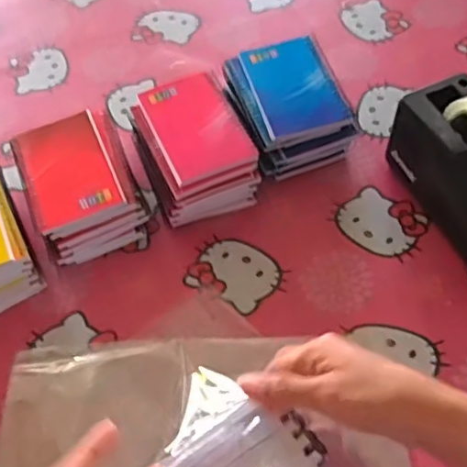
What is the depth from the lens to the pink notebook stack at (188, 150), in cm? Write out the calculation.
Opposite edges: (173, 80), (225, 214)
Physical size across the line of sight ≈ 14.9 cm
Size in the image = √((225 − 173)² + (214 − 80)²) = 144 px
Focal length ≈ 600 px
Distance from the camera = focal length × physical size ÷ size in the image = 600 × 14.9 ÷ 144 = 62.1 cm
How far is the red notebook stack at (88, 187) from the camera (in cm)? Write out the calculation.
Opposite edges: (56, 121), (105, 255)
Physical size across the line of sight ≈ 14.5 cm
Size in the image = √((105 − 56)² + (255 − 121)²) = 143 px
Distance from the camera = focal length × physical size ÷ size in the image = 600 × 14.5 ÷ 143 = 60.8 cm
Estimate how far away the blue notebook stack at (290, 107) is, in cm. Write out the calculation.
Opposite edges: (263, 46), (319, 166)
Physical size across the line of sight ≈ 14.2 cm
Size in the image = √((319 − 263)² + (166 − 46)²) = 132 px
Distance from the camera = focal length × physical size ÷ size in the image = 600 × 14.2 ÷ 132 = 64.5 cm
